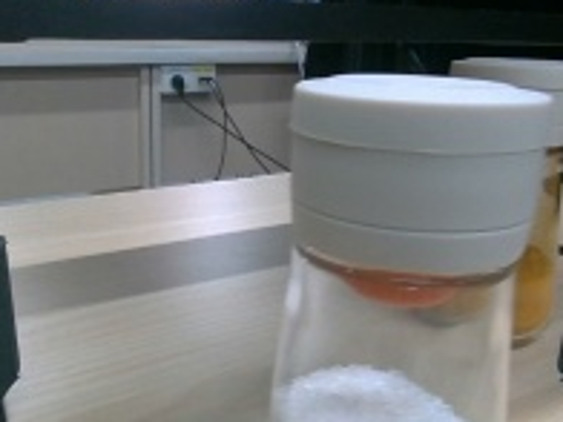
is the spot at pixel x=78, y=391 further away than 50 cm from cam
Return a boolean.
false
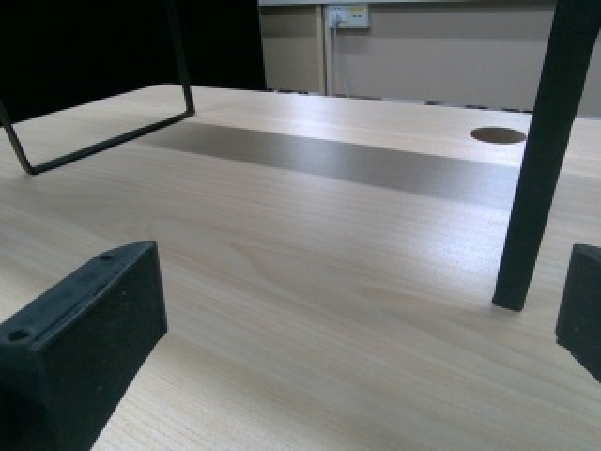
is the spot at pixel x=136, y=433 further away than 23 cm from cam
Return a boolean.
false
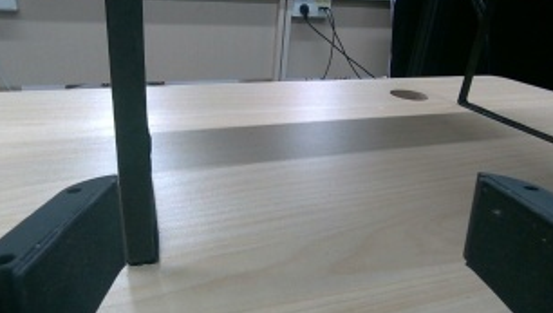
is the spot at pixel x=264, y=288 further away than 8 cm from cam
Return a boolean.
true
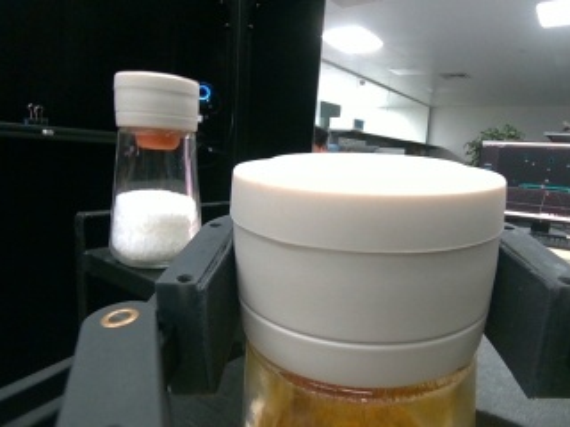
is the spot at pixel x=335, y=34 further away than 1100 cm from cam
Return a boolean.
false
